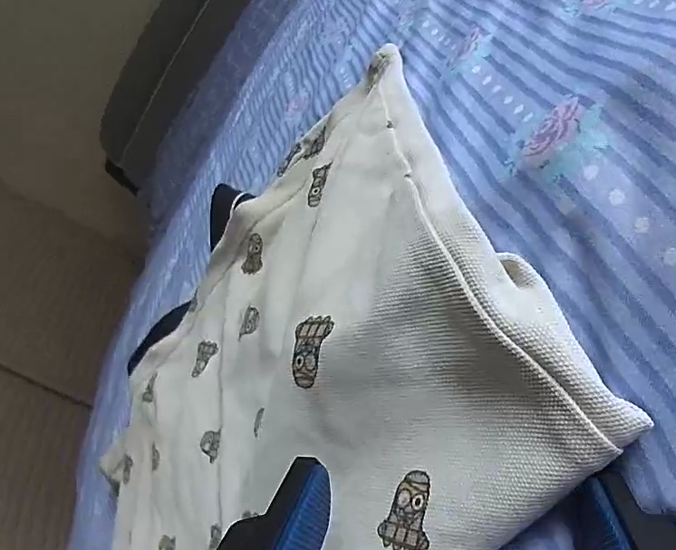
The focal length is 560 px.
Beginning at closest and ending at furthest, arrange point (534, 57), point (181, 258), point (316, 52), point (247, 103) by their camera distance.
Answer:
point (534, 57)
point (316, 52)
point (181, 258)
point (247, 103)

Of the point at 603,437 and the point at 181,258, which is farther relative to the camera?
the point at 181,258

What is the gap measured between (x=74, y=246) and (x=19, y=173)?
0.446 meters

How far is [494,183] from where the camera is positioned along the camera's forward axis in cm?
13.9

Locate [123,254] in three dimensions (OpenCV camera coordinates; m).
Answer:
(-0.982, -0.106, 2.417)

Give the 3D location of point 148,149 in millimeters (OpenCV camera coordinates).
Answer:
(-682, -444, 1867)

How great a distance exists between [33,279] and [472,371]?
2.222 metres

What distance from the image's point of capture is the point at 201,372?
0.895 feet

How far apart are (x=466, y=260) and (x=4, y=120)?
255.3 cm

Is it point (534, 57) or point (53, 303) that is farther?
point (53, 303)

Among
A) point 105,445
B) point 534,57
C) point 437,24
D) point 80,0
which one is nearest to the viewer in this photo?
point 534,57

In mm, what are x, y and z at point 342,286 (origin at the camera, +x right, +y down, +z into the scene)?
(1, 3, 156)

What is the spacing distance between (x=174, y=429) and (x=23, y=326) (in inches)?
72.21

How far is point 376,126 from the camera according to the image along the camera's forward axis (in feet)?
0.638

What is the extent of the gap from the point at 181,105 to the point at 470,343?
1.839 meters

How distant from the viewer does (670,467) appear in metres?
0.072

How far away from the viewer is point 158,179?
5.554 feet

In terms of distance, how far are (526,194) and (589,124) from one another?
0.075 ft

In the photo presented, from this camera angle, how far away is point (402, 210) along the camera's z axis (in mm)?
145

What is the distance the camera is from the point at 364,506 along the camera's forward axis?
0.125 m

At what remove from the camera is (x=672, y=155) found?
3.71 inches

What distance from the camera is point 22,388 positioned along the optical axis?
1.599 m

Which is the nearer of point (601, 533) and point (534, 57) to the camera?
point (601, 533)
